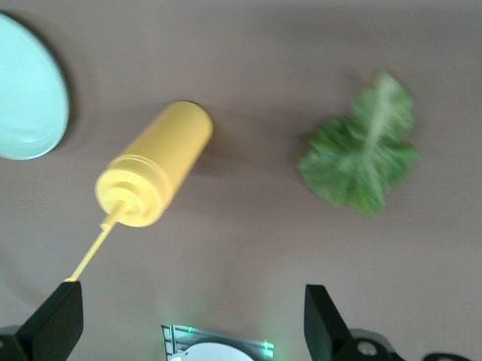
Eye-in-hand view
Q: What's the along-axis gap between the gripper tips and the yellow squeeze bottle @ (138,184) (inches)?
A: around 6.1 in
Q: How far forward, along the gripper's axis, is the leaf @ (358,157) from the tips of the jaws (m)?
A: around 0.255 m
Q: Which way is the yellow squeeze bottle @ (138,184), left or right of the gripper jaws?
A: left
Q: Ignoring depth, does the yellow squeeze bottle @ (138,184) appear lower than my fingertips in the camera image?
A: no
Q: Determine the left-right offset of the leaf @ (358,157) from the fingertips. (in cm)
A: right by 16.3 cm
